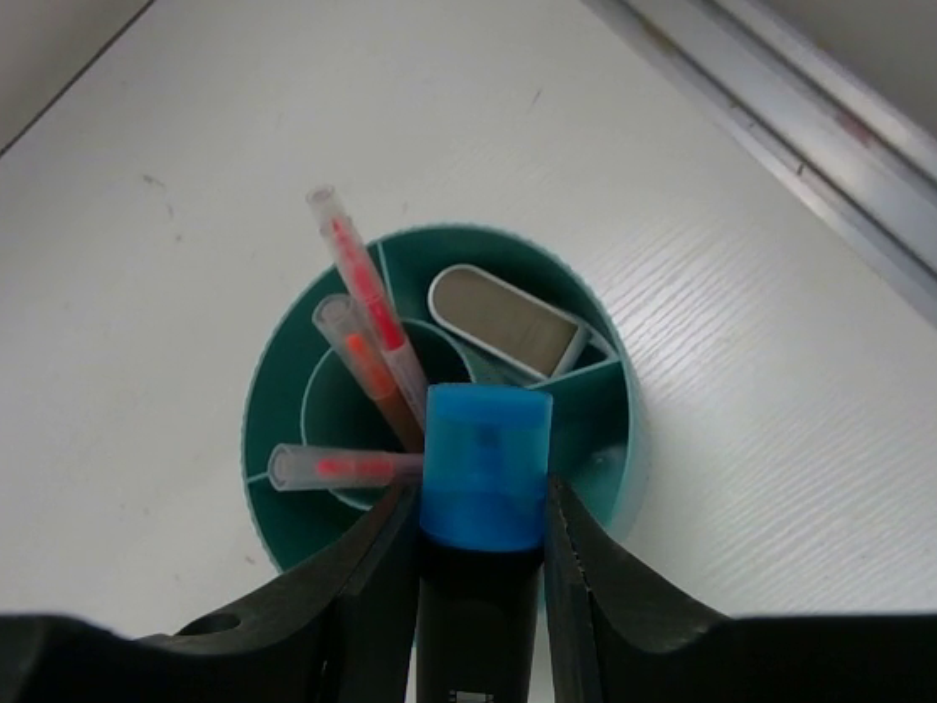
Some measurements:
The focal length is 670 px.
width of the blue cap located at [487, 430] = 1.0 in
